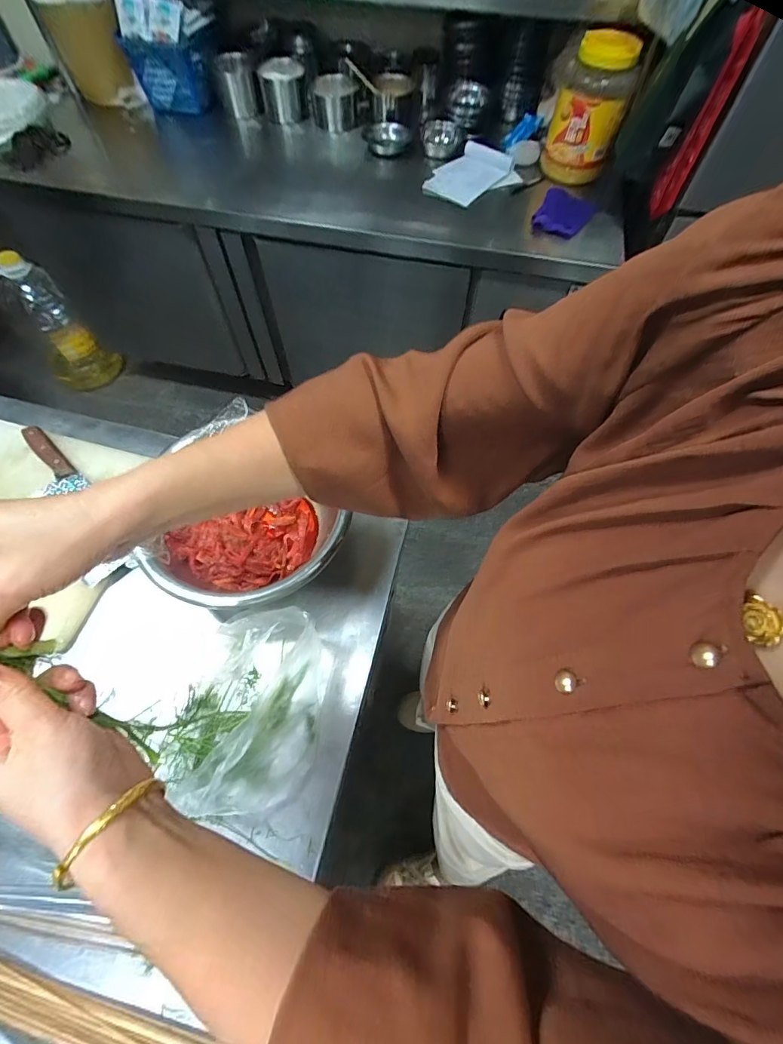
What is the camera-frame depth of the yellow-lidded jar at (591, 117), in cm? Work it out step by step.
Opposite edges: (618, 28), (557, 184)
Actual size across the line of sight ~ 43.2 cm
Apparent size = sqrt((618 - 557)**2 + (184 - 28)**2) = 168 px
Focal length ~ 420 px
Distance from the camera = focal length * actual size / apparent size = 420 * 43.2 / 168 = 108.0 cm
